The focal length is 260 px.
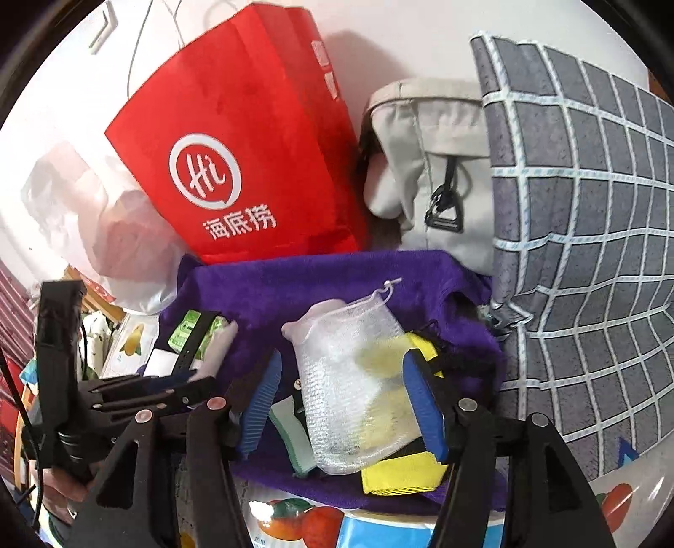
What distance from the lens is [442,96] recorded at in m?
0.134

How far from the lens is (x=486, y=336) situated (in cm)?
15.4

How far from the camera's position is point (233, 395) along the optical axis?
7.8 cm

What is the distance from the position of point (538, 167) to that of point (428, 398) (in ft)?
0.416

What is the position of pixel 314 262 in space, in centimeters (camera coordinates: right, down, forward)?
(-2.8, -2.4, 25.9)

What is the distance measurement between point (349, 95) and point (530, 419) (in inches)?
12.37

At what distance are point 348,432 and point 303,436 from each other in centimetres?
5.2

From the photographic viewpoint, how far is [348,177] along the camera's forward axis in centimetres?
23.2

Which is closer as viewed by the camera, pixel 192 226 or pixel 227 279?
pixel 192 226

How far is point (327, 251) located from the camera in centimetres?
26.0

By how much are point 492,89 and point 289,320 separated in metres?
0.258

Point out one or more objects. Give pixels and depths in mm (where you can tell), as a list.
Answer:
- grey checked bag [590,253]
- beige bag [434,169]: 183 mm
- white mesh pouch [354,380]
- green-edged cloth [291,430]: 181 mm

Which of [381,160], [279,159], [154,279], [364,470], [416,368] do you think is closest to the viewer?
[416,368]

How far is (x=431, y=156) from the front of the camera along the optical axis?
0.176 metres

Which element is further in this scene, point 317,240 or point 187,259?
point 187,259

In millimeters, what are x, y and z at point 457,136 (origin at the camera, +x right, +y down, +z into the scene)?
(82, -107, 150)

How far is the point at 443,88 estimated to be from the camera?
131 mm

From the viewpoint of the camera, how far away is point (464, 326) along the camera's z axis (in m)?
0.163
